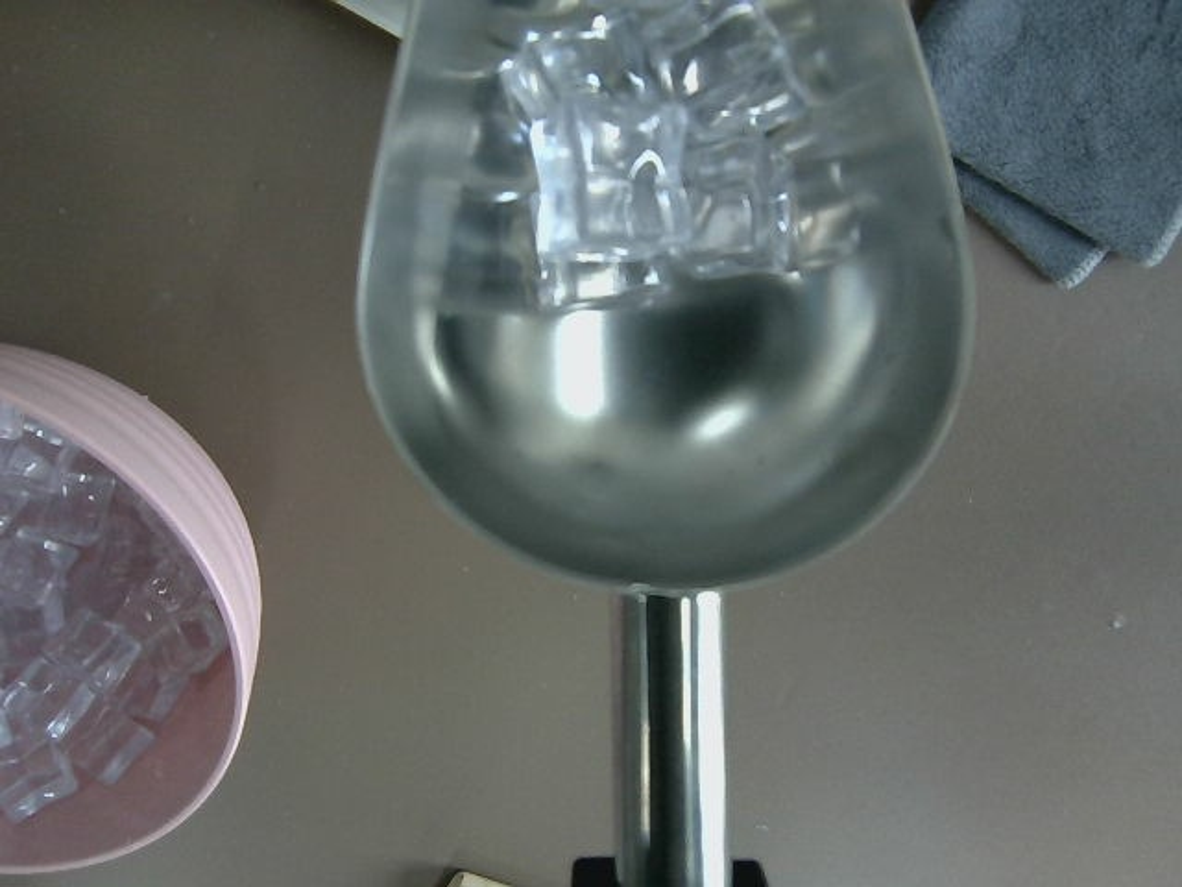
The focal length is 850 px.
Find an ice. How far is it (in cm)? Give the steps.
Pixel: (721, 56)
Edge pixels: (663, 87), (786, 46)
Apparent span = sqrt((786 - 663)^2 + (87 - 46)^2) = 130 px
True span: about 2.2 cm
Depth = focal length * true span / apparent span = 850 * 2.2 / 130 = 14.4 cm
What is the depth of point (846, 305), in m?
0.166
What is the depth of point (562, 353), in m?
0.155
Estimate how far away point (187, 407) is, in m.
0.340
